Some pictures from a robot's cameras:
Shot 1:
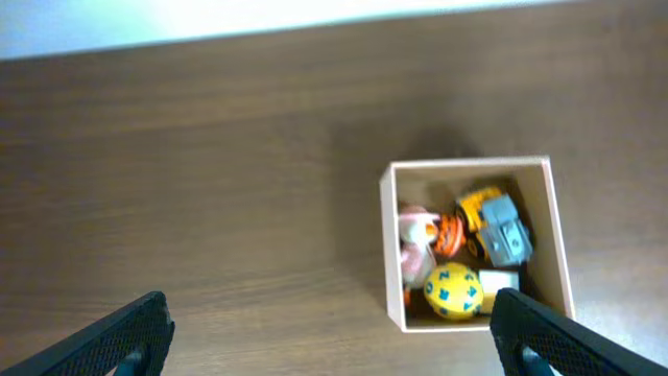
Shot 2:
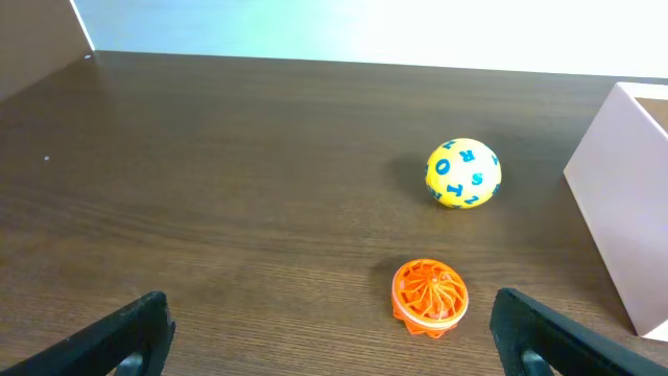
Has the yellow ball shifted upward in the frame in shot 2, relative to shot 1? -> yes
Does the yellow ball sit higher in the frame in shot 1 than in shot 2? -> no
